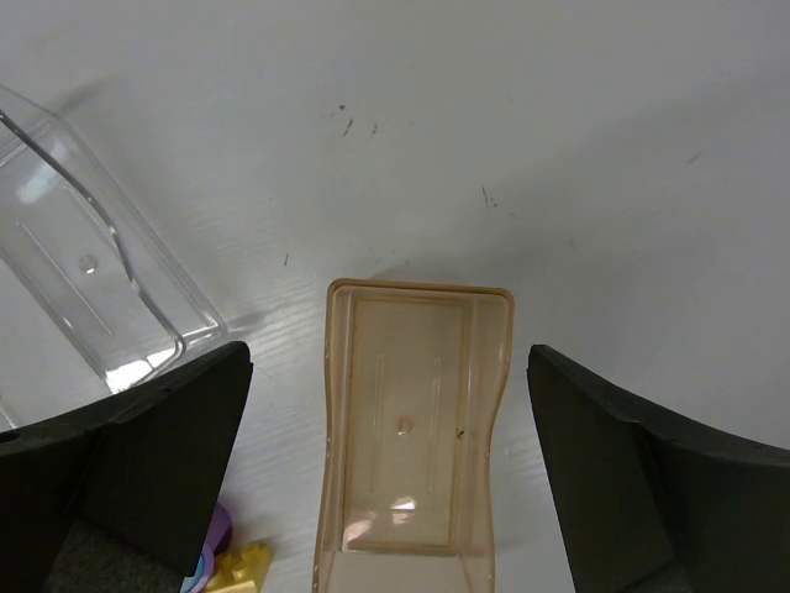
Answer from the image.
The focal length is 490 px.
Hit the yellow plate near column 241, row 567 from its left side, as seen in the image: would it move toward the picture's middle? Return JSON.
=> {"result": "yes"}
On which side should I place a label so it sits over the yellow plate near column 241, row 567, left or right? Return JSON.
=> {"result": "left"}
